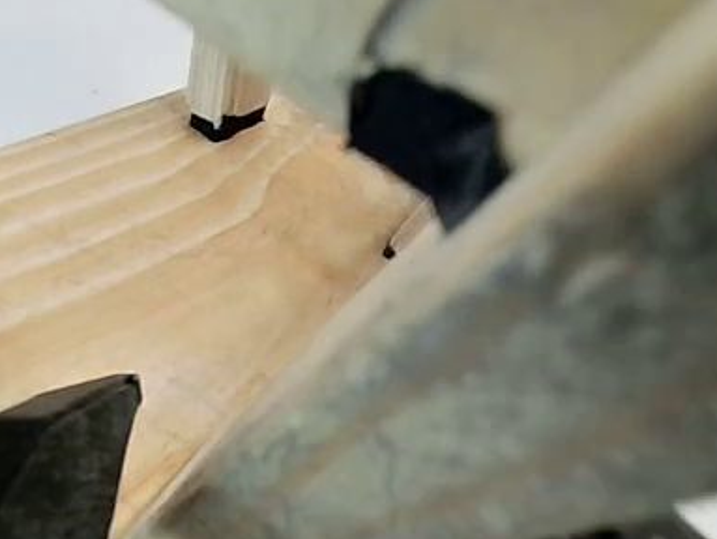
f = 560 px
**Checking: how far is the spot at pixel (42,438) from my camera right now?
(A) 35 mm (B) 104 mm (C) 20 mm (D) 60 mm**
(D)

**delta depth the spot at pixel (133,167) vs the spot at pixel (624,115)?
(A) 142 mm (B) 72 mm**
(A)

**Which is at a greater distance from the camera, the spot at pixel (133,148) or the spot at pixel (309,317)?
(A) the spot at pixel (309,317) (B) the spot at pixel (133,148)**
(B)

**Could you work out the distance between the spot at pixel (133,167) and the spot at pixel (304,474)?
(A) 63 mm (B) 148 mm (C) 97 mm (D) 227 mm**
(B)

